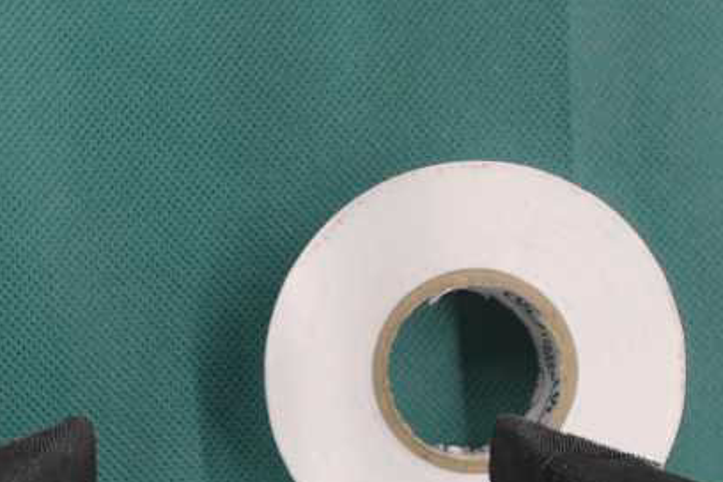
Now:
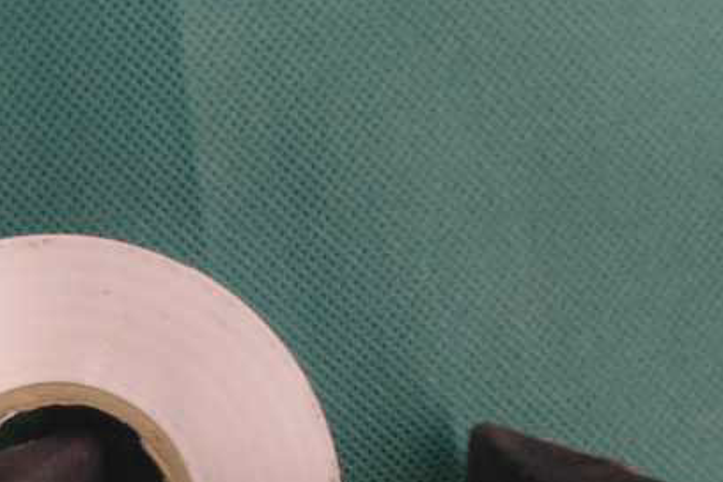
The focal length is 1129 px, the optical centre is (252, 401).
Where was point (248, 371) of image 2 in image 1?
[623, 270]
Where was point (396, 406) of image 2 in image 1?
[706, 316]
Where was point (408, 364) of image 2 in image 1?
[718, 284]
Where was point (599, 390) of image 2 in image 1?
out of view
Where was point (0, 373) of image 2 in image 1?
[444, 259]
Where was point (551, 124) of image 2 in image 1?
out of view
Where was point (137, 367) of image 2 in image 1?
[542, 262]
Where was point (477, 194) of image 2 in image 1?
out of view
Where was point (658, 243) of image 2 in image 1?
out of view
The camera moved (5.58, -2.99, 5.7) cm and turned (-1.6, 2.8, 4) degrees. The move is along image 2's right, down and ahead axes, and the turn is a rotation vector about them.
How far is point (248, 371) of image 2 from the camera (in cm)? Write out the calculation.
Same point in image 1: (623, 270)
Lens distortion: small
With the camera's turn undone = (623, 270) rotated by (1.6, -2.8, -4) degrees = (553, 217)
Parallax in x = 553 - 248 = 305 px
Pixels from centre = 553 - 252 = 301 px
Depth = (focal length * move right - pixels from centre * move ahead) / parallax = (1129 * 5.58 - 301 * 5.7) / 305 = (6299.82 - 1715.7) / 305 = 4584.12 / 305 = 15.0 cm
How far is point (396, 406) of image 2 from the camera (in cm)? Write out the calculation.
Same point in image 1: (706, 316)
Lens distortion: small
With the camera's turn undone = (706, 316) rotated by (1.6, -2.8, -4) degrees = (636, 257)
Parallax in x = 636 - 396 = 240 px
Pixels from centre = 636 - 252 = 384 px
Depth = (focal length * move right - pixels from centre * move ahead) / parallax = (1129 * 5.58 - 384 * 5.7) / 240 = (6299.82 - 2188.8) / 240 = 4111.02 / 240 = 17.1 cm
